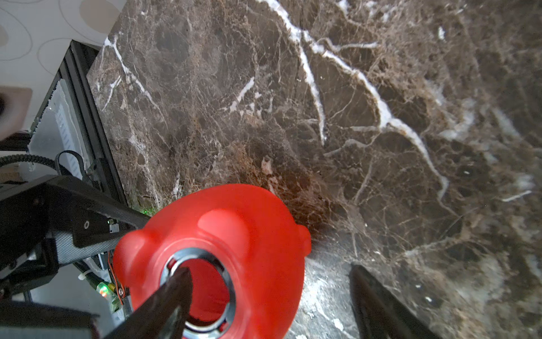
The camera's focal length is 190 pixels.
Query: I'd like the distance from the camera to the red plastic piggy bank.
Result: 9 cm.
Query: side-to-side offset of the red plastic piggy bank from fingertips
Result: Left: 2 cm.
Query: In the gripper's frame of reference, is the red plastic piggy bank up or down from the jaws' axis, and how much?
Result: Up: 2 cm.
